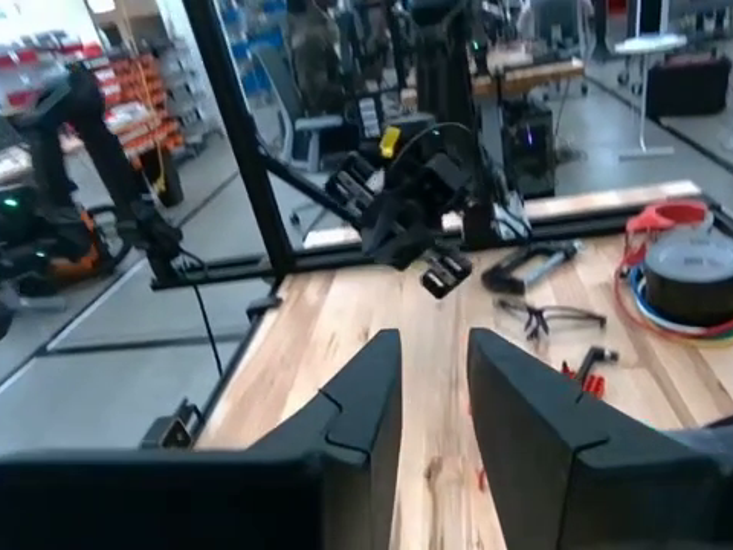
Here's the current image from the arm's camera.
Can you estimate how far the point at <391, 126> is from the point at <242, 362>? Use metres. Digits only.
0.39
For this image, determine the depth of the point at <391, 126>. Use metres. Digits only.
0.57
Is the point at <536, 165> or is the point at <242, 362> the farther one from the camera?
point at <536, 165>
Depth estimate for the point at <136, 297>, please. Use metres. Digits only.
2.86
If I'm looking through this camera, how far away is the point at <419, 216>? Use metres. Digits only.
0.52
What distance separates the point at <501, 132> from the camera? Use metres. Digits only.
2.34
